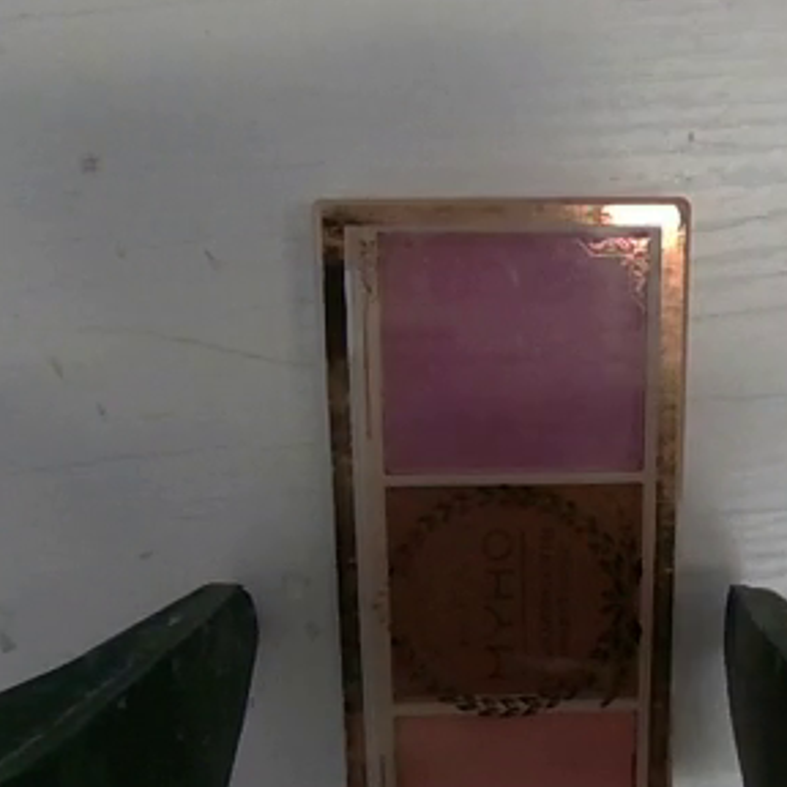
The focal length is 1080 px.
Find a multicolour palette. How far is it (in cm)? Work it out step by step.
Location: (504, 334)
Edges: (340, 574), (671, 568)
Apparent size = sqrt((671 - 340)^2 + (574 - 568)^2) = 331 px
Physical size: about 4.5 cm
Distance = focal length * physical size / apparent size = 1080 * 4.5 / 331 = 14.7 cm
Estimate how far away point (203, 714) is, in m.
0.128
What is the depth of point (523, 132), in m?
0.138
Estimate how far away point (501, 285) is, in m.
0.137
